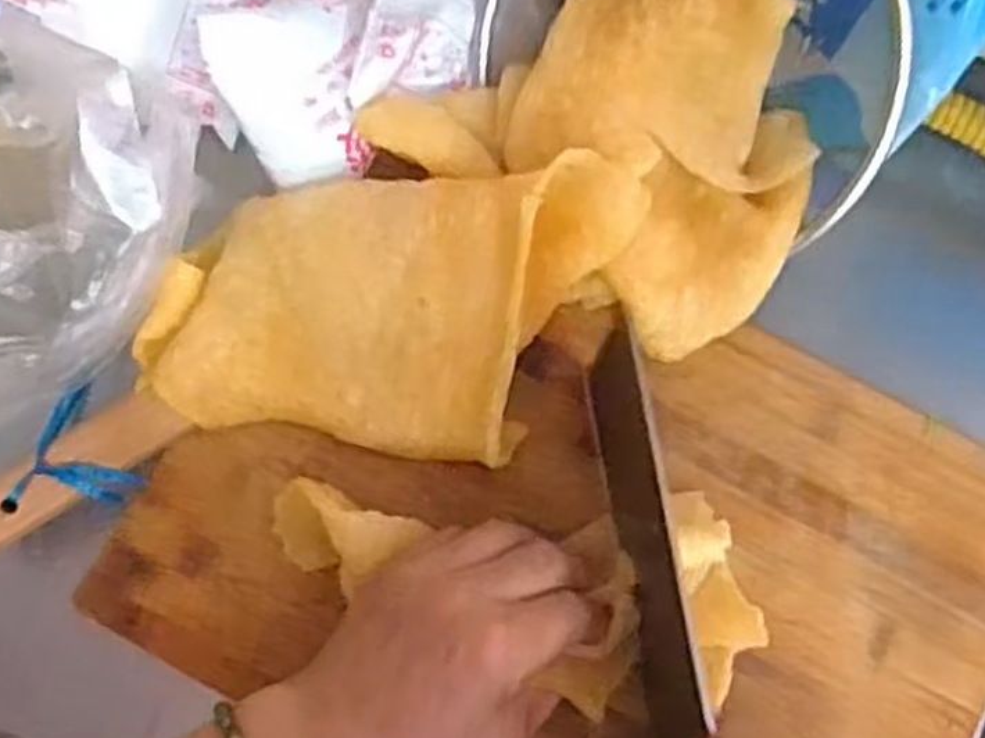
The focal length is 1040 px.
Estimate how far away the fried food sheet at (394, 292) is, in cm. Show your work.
Opposite edges: (142, 383), (646, 200)
Actual size ≈ 22.4 cm
Apparent size = sqrt((646 - 142)^2 + (383 - 200)^2) = 536 px
Depth = focal length * actual size / apparent size = 1040 * 22.4 / 536 = 43.5 cm
